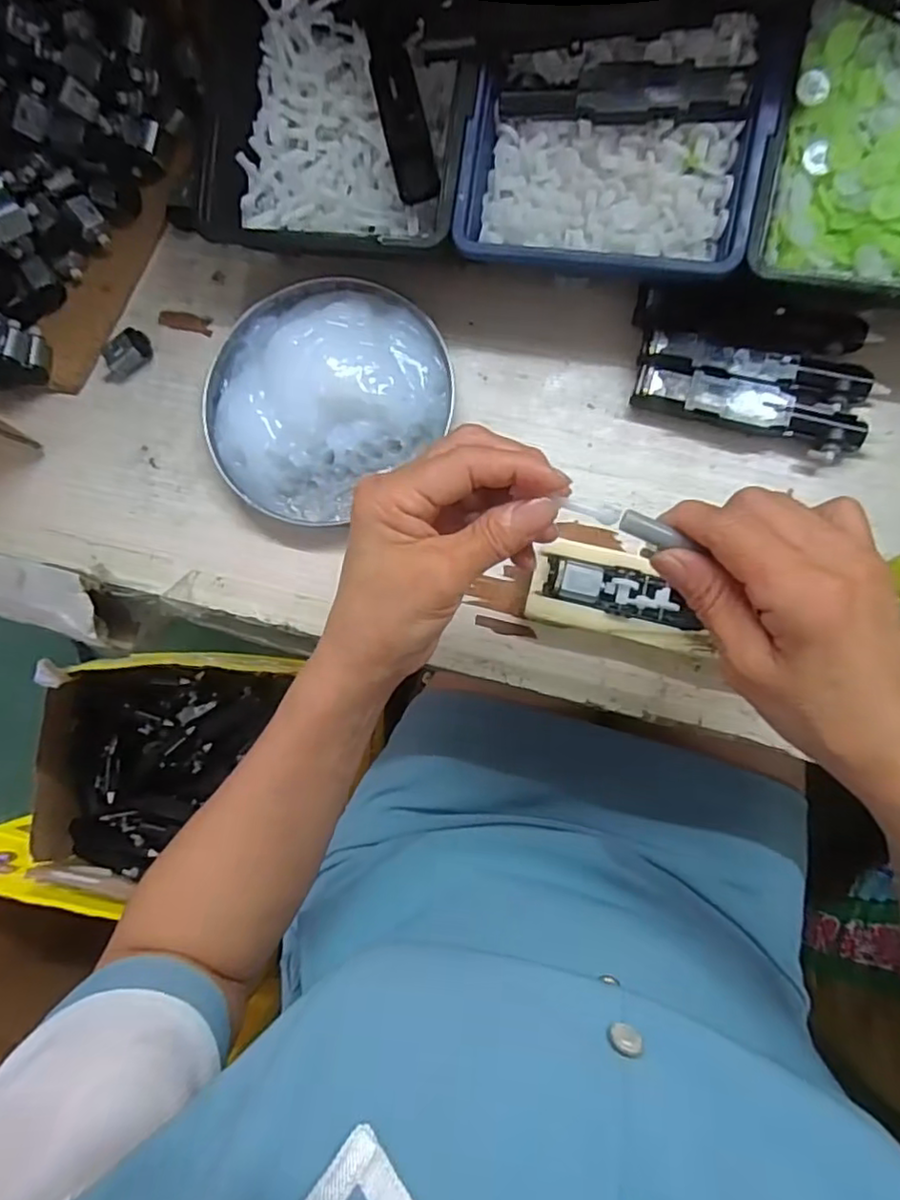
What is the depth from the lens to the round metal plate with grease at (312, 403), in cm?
37.2
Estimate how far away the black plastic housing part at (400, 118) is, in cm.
34.5
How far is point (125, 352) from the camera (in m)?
0.387
